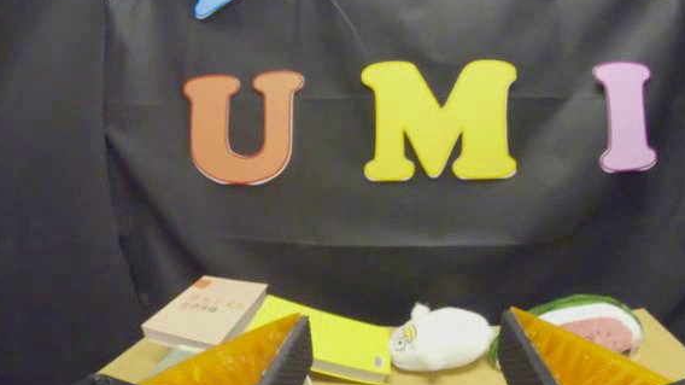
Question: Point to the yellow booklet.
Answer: x=333, y=342

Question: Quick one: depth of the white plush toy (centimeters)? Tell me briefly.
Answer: Around 56.9 centimetres.

